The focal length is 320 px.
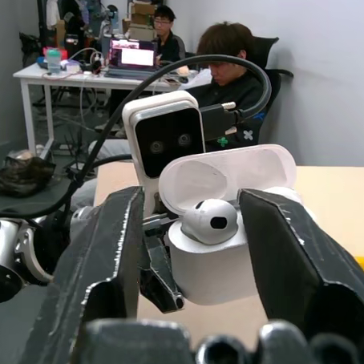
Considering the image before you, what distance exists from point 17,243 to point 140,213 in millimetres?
288

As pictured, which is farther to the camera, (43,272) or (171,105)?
(43,272)

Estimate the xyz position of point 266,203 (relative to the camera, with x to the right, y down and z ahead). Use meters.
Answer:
(0.021, 0.005, 0.081)

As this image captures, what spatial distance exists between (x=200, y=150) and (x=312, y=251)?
0.131 meters

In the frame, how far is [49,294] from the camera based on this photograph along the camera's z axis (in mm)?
56

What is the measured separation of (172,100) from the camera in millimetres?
184

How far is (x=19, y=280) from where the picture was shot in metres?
0.317

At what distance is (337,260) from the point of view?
0.206 feet

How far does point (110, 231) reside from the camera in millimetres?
67

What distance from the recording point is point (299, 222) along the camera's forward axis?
0.071 m

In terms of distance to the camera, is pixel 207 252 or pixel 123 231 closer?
pixel 123 231

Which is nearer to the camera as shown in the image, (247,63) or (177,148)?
(177,148)

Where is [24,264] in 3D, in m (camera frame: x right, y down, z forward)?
(-0.160, 0.085, 0.316)

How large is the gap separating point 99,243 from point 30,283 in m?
0.314

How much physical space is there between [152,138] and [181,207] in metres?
0.055

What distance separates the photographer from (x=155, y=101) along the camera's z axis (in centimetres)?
18.4

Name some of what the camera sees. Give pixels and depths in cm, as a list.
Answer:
- lid (227, 177): 15.1 cm
- earbuds (208, 219): 12.0 cm

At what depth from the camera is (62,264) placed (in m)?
0.061
